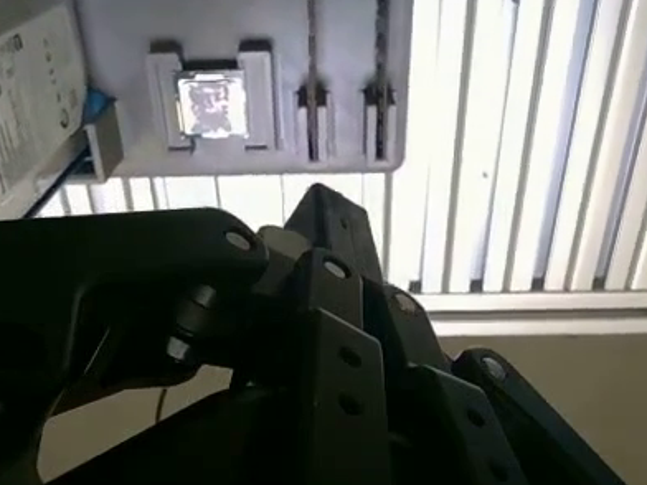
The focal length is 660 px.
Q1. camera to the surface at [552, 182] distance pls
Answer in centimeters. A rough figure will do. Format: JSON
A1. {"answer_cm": 39}

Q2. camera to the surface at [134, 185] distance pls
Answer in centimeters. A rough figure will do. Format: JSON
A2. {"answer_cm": 39}

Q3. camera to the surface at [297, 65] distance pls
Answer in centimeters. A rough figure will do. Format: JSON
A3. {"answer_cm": 34}

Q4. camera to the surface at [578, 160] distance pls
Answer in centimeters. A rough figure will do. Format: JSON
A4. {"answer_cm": 38}

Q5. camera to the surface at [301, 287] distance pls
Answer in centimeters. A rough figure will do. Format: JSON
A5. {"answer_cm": 11}

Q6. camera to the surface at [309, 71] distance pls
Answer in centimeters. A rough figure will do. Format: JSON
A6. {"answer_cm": 34}

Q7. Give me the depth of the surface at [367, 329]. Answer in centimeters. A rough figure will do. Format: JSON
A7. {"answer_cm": 12}

